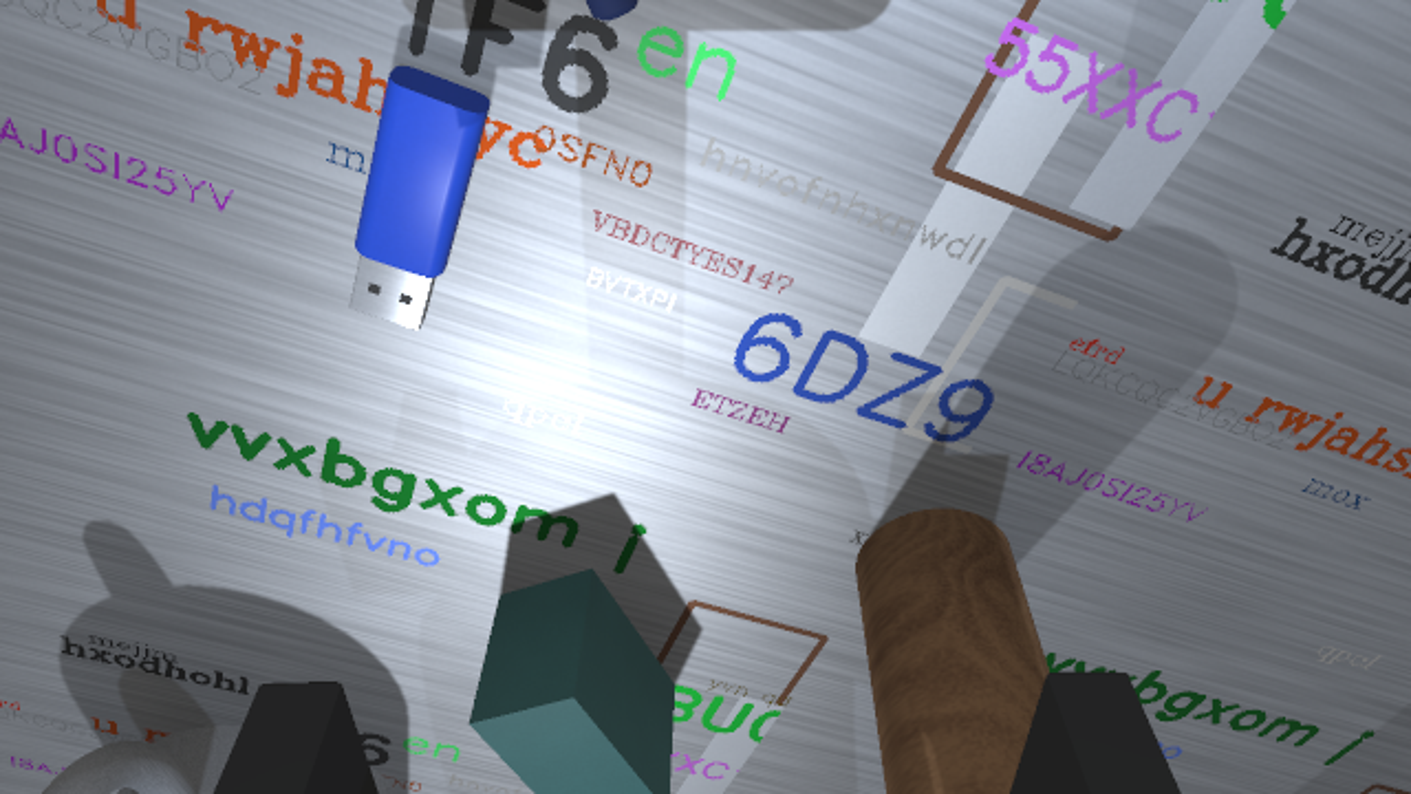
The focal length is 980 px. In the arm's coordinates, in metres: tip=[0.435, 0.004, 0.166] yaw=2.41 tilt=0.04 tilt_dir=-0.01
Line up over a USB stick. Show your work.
USB stick: at (415, 192)
Spot straight below the gripper: (706, 356)
Error right in the image ~ -0.044 m
Error up in the image ~ 0.036 m
Image right, in the arm's axes = (cos(yaw), sin(yaw)) = (cos(2.41), sin(2.41)) = (-0.744, 0.668)
Image up, in the arm's axes = (-sin(yaw), cos(yaw)) = (-0.668, -0.744)
Move = error right * image right + error up * image up = -0.044 * (-0.744, 0.668) + 0.036 * (-0.668, -0.744) = (0.009, -0.056) m
Goal = tip + move = (0.435, 0.004) + (0.009, -0.056) = (0.444, -0.052) m
Length of the move = sqrt(0.009**2 + (-0.056)**2) = 0.057 m
Lined up already (within 0.02 m)? 0.057 >= 0.02, so no
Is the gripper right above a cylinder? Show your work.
Cylinder: at (949, 653)
Spot straight below the gripper: (706, 356)
Error right in the image ~ 0.043 m
Error up in the image ~ -0.038 m
Image right, in the arm's axes = (cos(yaw), sin(yaw)) = (cos(2.41), sin(2.41)) = (-0.744, 0.668)
Image up, in the arm's axes = (-sin(yaw), cos(yaw)) = (-0.668, -0.744)
Move = error right * image right + error up * image up = 0.043 * (-0.744, 0.668) + (-0.038) * (-0.668, -0.744) = (-0.007, 0.057) m
Goal = tip + move = (0.435, 0.004) + (-0.007, 0.057) = (0.428, 0.061) m
Length of the move = sqrt((-0.007)**2 + 0.057**2) = 0.057 m
Lined up (within 0.02 m)? 0.057 >= 0.02, so no
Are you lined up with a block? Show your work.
Block: at (574, 693)
Spot straight below the gripper: (706, 356)
Error right in the image ~ -0.025 m
Error up in the image ~ -0.056 m
Image right, in the arm's axes = (cos(yaw), sin(yaw)) = (cos(2.41), sin(2.41)) = (-0.744, 0.668)
Image up, in the arm's axes = (-sin(yaw), cos(yaw)) = (-0.668, -0.744)
Move = error right * image right + error up * image up = -0.025 * (-0.744, 0.668) + (-0.056) * (-0.668, -0.744) = (0.056, 0.025) m
Goal = tip + move = (0.435, 0.004) + (0.056, 0.025) = (0.491, 0.029) m
Length of the move = sqrt(0.056**2 + 0.025**2) = 0.061 m
Lined up (within 0.02 m)? 0.061 >= 0.02, so no
